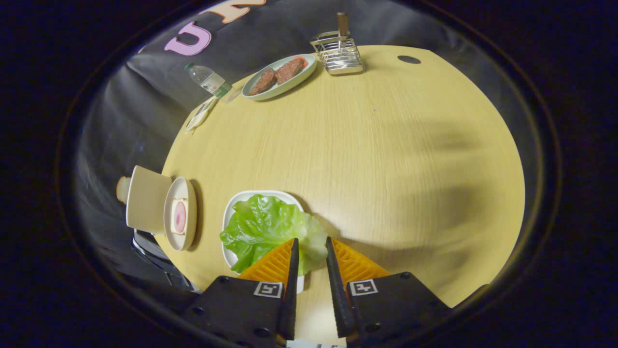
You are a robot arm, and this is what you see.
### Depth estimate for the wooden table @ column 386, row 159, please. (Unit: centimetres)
17.5cm

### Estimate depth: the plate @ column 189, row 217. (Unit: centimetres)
23.7cm

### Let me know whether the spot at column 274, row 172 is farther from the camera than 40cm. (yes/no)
No

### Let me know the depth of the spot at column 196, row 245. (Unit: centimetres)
25.3cm

